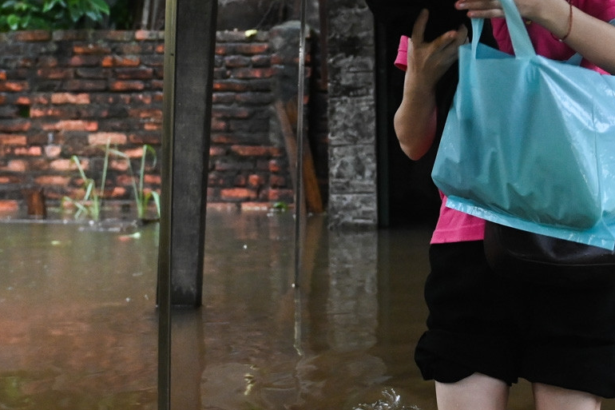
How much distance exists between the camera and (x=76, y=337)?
3.93 metres

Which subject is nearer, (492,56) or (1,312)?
(492,56)

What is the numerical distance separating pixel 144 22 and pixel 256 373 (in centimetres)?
1021

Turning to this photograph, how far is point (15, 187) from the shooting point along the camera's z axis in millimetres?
9763

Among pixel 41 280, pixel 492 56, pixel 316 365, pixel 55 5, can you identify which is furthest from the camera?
pixel 55 5

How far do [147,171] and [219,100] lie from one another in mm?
881

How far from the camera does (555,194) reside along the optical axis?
1.60 m

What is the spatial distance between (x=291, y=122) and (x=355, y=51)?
1.55 meters

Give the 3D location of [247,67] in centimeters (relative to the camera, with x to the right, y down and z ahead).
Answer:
(-53, -123, 936)

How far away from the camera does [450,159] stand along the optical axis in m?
1.69

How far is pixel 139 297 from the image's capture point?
482 centimetres

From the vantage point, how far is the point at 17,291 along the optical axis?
5.05 meters

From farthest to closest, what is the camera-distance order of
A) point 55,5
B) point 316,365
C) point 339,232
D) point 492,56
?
point 55,5, point 339,232, point 316,365, point 492,56

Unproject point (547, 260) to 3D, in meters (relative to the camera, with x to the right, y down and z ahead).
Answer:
(0.38, 0.09, 1.64)

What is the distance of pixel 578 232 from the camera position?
5.36 ft

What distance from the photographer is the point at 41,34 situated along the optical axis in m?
9.62

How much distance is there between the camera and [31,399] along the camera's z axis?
9.97 ft

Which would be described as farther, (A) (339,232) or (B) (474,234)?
(A) (339,232)

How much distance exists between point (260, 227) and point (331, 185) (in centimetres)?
64

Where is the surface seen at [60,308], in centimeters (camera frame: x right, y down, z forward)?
(-101, 42, 456)

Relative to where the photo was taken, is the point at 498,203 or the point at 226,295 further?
the point at 226,295

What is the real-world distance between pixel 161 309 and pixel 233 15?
411 inches

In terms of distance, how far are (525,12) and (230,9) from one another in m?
10.9
